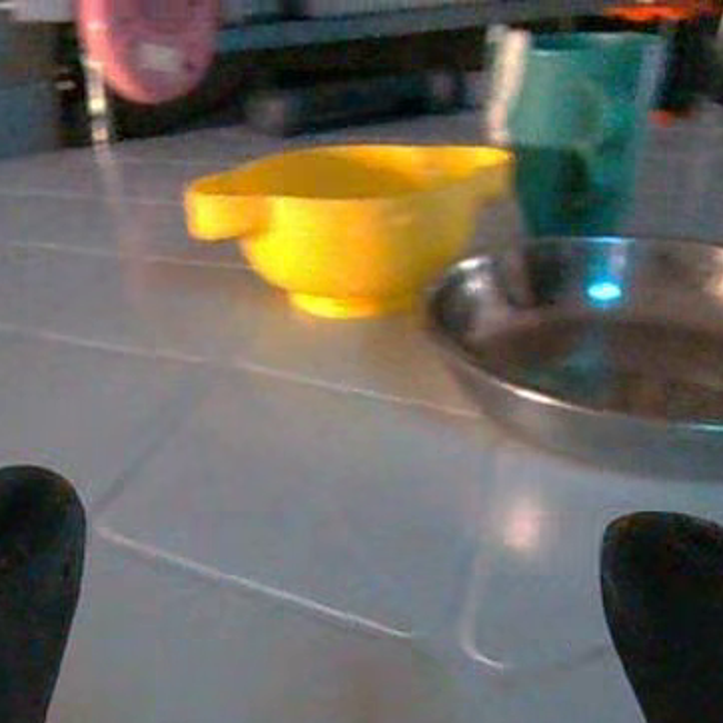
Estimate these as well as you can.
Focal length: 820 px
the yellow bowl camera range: 30.8 cm
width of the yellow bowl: 11.4 cm
